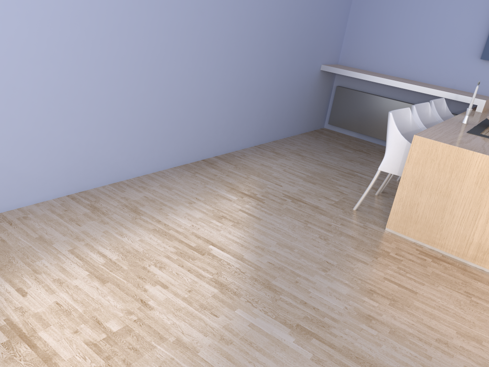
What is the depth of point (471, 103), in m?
3.388
